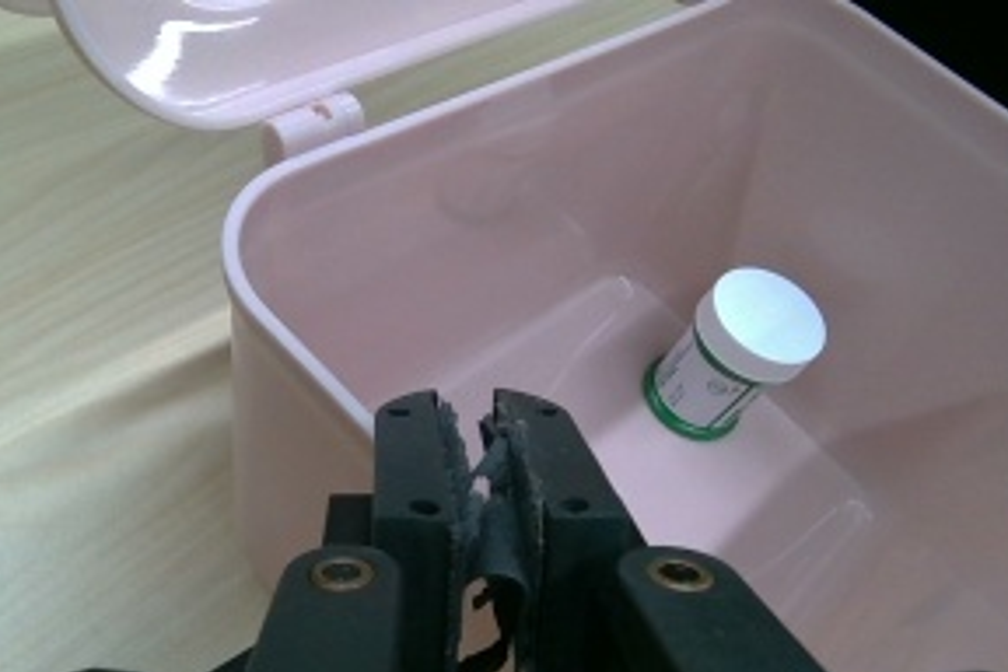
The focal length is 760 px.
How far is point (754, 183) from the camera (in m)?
0.27
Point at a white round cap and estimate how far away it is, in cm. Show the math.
Location: (761, 323)
Opposite edges: (717, 283), (799, 365)
Span in pixels = √((799 − 717)² + (365 − 283)²) = 116 px
True span ≈ 3.7 cm
Distance from the camera = focal length × true span / span in pixels = 760 × 3.7 / 116 = 24.2 cm
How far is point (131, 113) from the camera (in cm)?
32.1
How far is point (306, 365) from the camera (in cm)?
10.0
